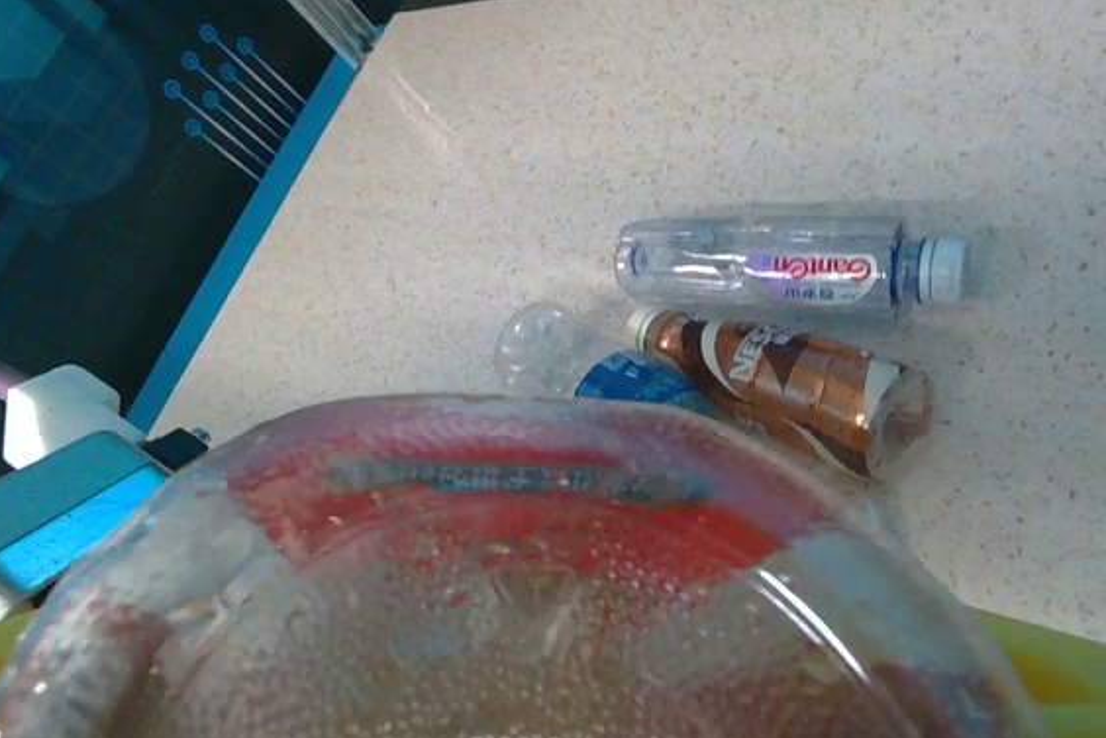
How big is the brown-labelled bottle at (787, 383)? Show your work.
Actual span ~ 16.2 cm
Opposite edges: (629, 322), (920, 435)
Span in pixels = sqrt((920 - 629)**2 + (435 - 322)**2) = 312 px
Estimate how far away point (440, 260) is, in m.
0.62
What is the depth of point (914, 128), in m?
0.45
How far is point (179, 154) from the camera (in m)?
0.80
